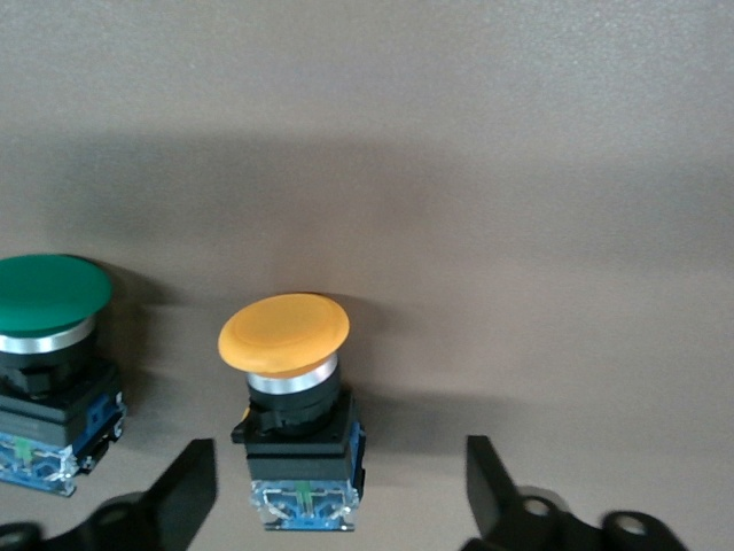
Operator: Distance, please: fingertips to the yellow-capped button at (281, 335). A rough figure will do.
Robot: 6cm
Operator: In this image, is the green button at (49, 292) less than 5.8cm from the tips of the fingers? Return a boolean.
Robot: false
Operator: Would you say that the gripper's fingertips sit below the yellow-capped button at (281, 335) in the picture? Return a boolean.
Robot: true
